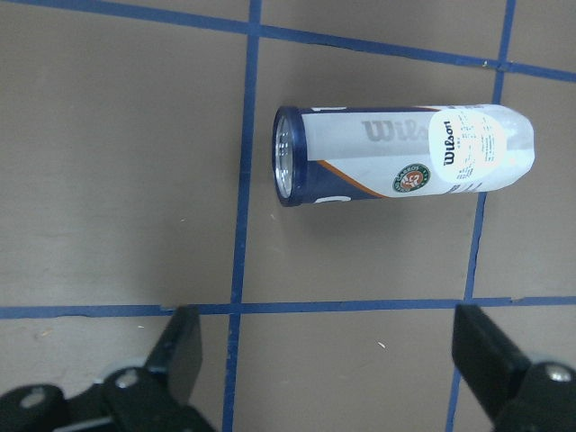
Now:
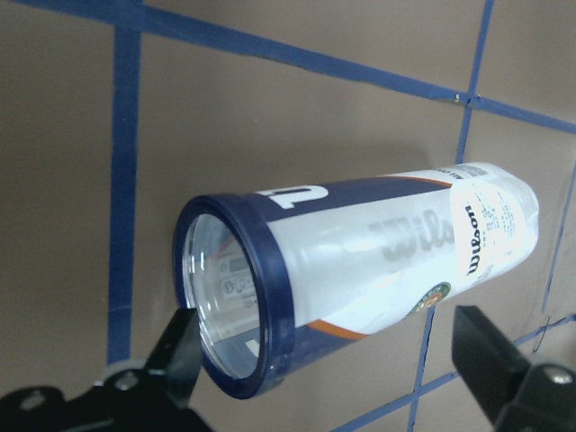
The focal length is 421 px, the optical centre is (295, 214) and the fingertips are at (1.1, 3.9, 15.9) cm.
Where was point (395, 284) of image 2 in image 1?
[375, 154]
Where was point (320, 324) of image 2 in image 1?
[324, 163]
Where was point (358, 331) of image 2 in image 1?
[351, 175]
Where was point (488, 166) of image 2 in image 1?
[495, 105]
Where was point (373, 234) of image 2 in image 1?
[363, 126]
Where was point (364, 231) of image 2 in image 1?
[357, 124]
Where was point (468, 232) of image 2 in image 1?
[442, 136]
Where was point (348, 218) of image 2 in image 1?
[351, 117]
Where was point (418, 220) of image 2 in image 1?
[400, 124]
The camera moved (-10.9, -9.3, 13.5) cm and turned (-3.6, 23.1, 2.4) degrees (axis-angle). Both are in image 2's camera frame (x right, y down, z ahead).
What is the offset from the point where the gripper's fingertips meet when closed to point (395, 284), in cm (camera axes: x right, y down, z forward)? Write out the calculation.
Same point in image 1: (375, 154)
Lens distortion: small
With the camera's turn undone = (375, 154) rotated by (3.6, -23.1, -2.4) degrees = (200, 126)
Parallax in x = 200 − 395 = -195 px
Pixels from centre = 200 − 295 = -95 px
Depth = (focal length × move right − pixels from centre × move ahead) ÷ parallax = (421 × (-10.9) − (-95) × 13.5) ÷ (-195) = (-4588.9 − (-1282.5)) ÷ (-195) = -3306.4 ÷ (-195) = 17.0 cm
Right of the camera = (x − centre x) × depth ÷ focal length = (395 − 295) × 17.0 ÷ 421 = 4.0 cm
Down from the camera = (y − centre y) × depth ÷ focal length = (284 − 214) × 17.0 ÷ 421 = 2.8 cm
From the fingertips = (right, down, depth) − fingertips = (4.0, 2.8, 17.0) − (1.1, 3.9, 15.9) = (2.9, -1.1, 1.1) cm
Would the fingertips close on that exact spot? maybe
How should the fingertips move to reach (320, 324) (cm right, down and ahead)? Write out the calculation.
Same point in image 1: (324, 163)
Lens distortion: small
With the camera's turn undone = (324, 163) rotated by (3.6, -23.1, -2.4) degrees = (145, 134)
Parallax in y = 134 − 324 = -190 px
Pixels from centre = 134 − 214 = -80 px
Depth = (focal length × move down − pixels from centre × move ahead) ÷ parallax = (421 × (-9.3) − (-80) × 13.5) ÷ (-190) = (-3915.3 − (-1080)) ÷ (-190) = -2835.3 ÷ (-190) = 14.9 cm
Right of the camera = (x − centre x) × depth ÷ focal length = (320 − 295) × 14.9 ÷ 421 = 0.9 cm
Down from the camera = (y − centre y) × depth ÷ focal length = (324 − 214) × 14.9 ÷ 421 = 3.9 cm
From the fingertips = (right, down, depth) − fingertips = (0.9, 3.9, 14.9) − (1.1, 3.9, 15.9) = (-0.2, 0.0, -1.0) cm
Would the fingertips close on that exact spot? yes
